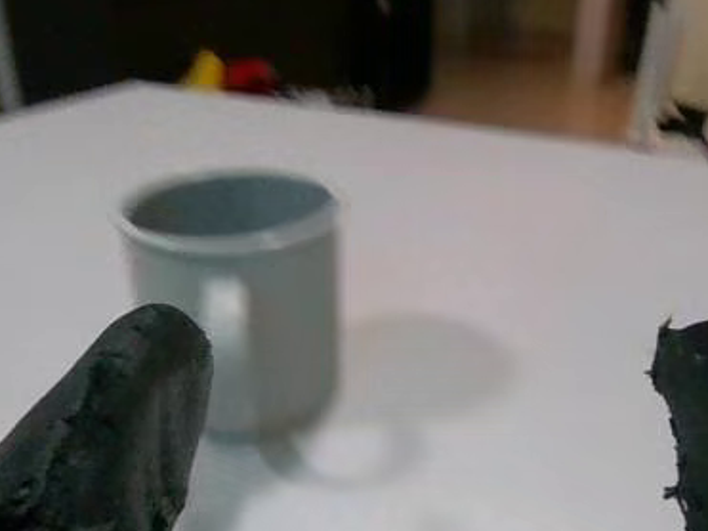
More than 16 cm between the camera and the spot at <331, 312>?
yes
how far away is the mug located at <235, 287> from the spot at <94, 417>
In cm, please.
It's about 17.9 cm.
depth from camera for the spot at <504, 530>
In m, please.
Roughly 0.241 m from the viewpoint.
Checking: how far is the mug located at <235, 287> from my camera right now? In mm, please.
Close to 248 mm.
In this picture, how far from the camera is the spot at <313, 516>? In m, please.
Roughly 0.249 m.
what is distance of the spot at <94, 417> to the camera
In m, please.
It's 0.070 m away.
